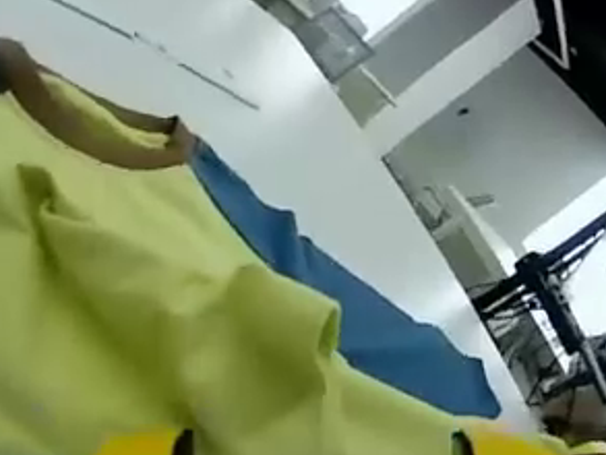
Operator: Report the depth value at the yellow garment @ 32,305. Tell me briefly.
Robot: Looking through the camera, the yellow garment @ 32,305 is about 11.7 centimeters away.
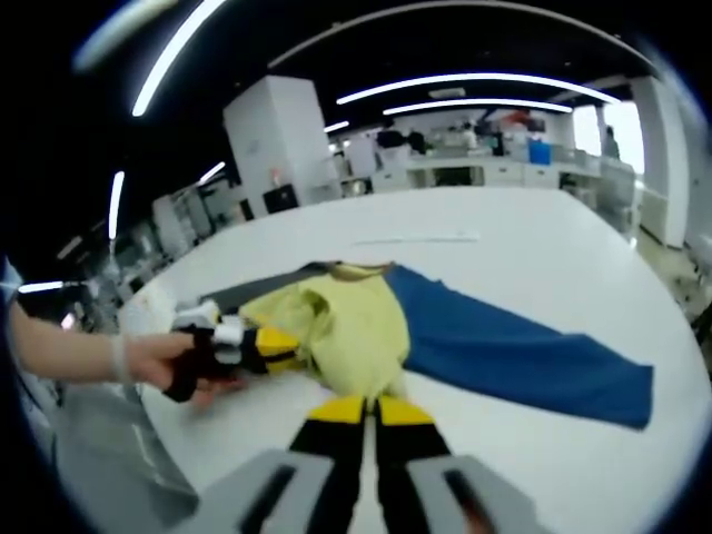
Operator: Report the depth value at the white table @ 534,256. Tell me briefly.
Robot: Looking through the camera, the white table @ 534,256 is about 34.4 centimeters away.
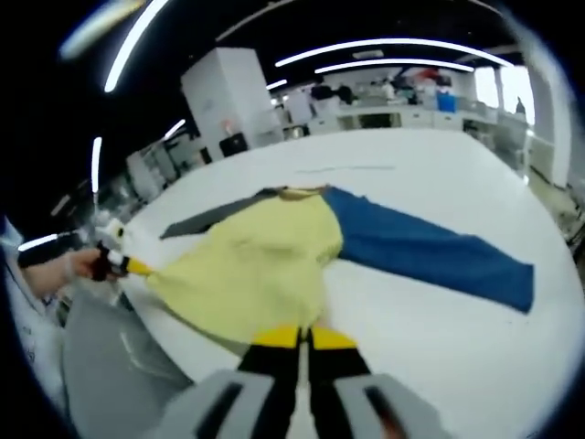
Operator: Report the depth value at pixel 312,127. Tell me briefly.
Robot: Looking through the camera, pixel 312,127 is about 218.8 centimeters away.
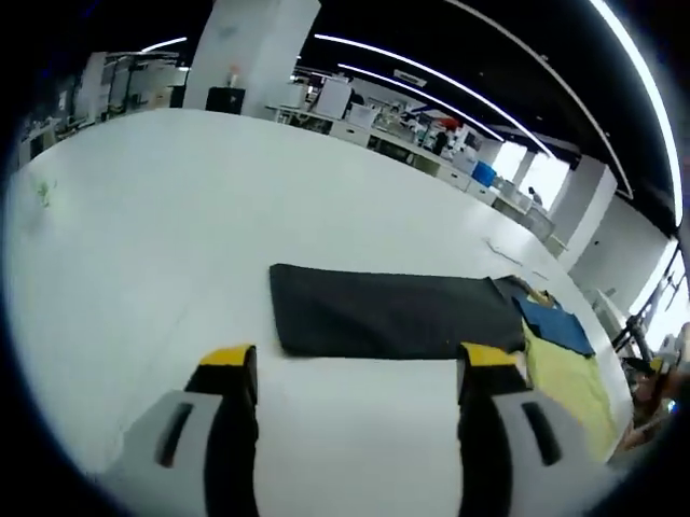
Operator: Report the depth value at the white table @ 162,215. Tell me briefly.
Robot: Looking through the camera, the white table @ 162,215 is about 19.0 centimeters away.
